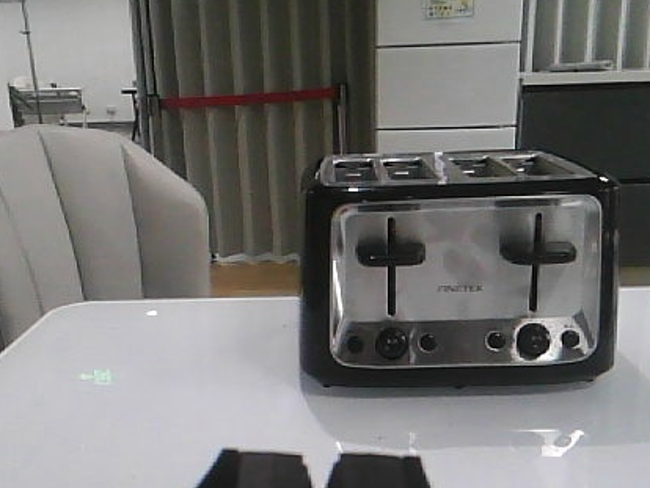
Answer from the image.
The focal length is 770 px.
How far from the camera would you say the toaster at (x=462, y=267) is?
[A] 24.6in
[B] 5.4in
[C] 11.6in
[D] 52.3in
[A] 24.6in
how wide the toaster at (x=462, y=267) is?
[A] 10.0in
[B] 18.3in
[A] 10.0in
